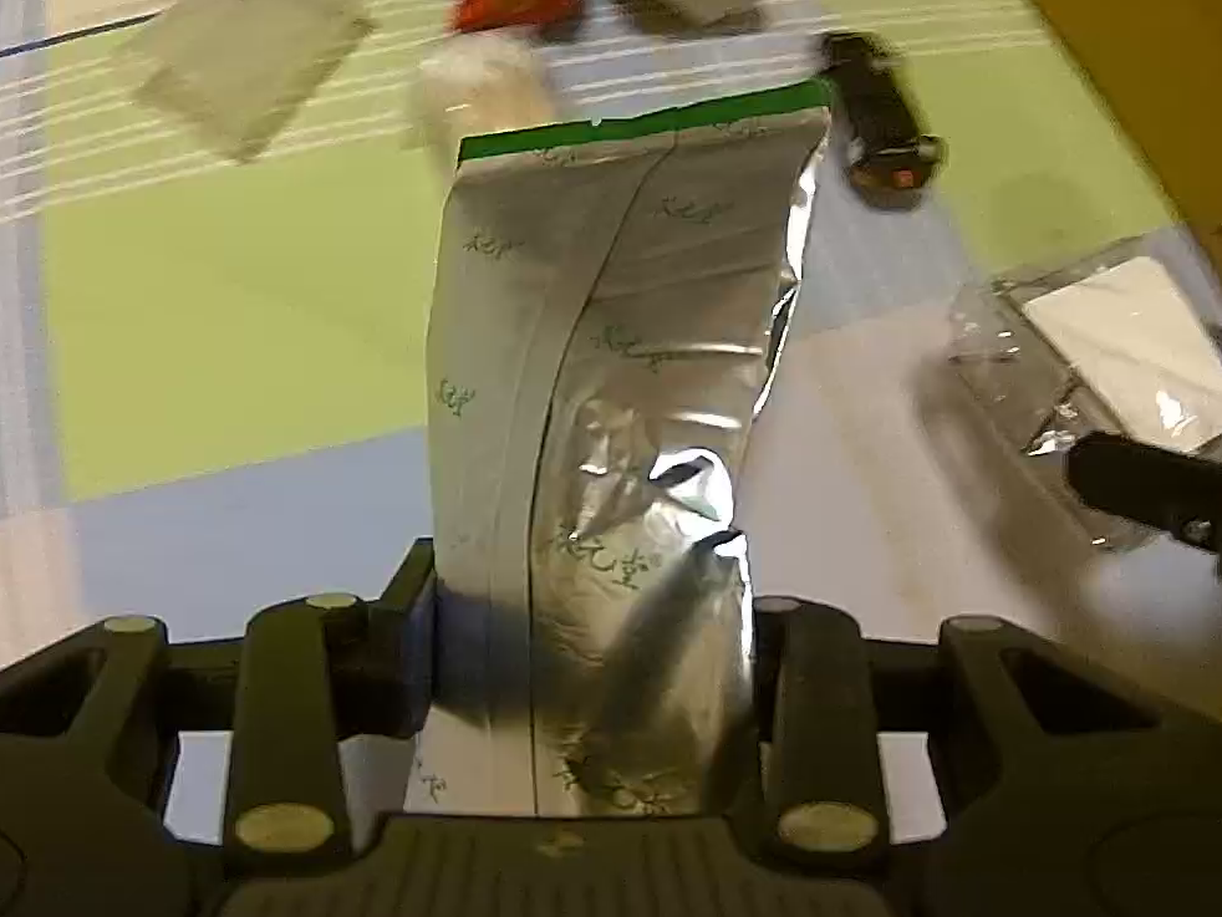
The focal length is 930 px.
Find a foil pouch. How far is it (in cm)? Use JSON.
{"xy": [619, 345], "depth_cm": 11.6}
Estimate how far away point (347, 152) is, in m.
0.28
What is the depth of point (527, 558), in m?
0.12
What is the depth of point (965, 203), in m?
0.31
